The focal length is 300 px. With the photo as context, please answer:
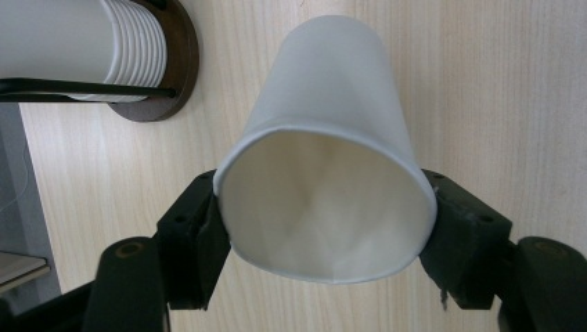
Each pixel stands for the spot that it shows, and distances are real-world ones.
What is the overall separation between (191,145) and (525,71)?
22.9cm

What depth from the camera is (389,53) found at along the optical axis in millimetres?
184

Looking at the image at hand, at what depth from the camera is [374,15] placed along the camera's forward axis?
0.603ft

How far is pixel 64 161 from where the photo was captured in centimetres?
30.2

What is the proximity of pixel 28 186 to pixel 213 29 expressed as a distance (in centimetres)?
164.6

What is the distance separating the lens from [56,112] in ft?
0.97

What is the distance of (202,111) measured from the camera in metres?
0.24

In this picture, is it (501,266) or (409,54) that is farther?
(409,54)

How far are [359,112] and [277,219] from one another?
0.04 m

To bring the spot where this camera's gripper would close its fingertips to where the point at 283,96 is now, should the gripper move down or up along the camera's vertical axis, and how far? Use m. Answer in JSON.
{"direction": "up", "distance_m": 0.026}

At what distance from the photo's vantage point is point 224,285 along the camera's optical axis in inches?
10.20

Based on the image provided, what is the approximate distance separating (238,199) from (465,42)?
0.16 m

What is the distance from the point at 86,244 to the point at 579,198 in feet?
1.34

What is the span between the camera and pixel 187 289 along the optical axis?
7.2 cm

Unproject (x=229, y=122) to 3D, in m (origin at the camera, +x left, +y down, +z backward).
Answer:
(0.050, -0.034, -0.231)

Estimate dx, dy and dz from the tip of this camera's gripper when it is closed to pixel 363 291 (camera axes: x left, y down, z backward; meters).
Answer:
(-0.041, 0.083, -0.102)

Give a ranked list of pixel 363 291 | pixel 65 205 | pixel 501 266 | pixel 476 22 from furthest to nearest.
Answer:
pixel 65 205 → pixel 363 291 → pixel 476 22 → pixel 501 266

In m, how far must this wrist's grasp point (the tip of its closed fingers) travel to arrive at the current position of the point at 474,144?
0.12

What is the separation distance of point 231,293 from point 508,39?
0.870ft

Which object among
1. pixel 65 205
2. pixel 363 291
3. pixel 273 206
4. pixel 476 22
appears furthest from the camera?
pixel 65 205

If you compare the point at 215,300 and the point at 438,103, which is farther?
the point at 215,300

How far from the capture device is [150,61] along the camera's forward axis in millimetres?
212

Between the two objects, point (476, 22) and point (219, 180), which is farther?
point (476, 22)

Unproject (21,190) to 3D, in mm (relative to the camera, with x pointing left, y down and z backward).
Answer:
(1271, 111, -1393)

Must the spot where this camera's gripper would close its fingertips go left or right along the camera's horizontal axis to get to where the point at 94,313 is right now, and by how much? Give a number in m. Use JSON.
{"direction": "left", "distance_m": 0.043}

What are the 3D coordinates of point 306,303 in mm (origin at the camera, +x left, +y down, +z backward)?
(-10, 107, -234)

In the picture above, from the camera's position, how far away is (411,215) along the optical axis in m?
0.09
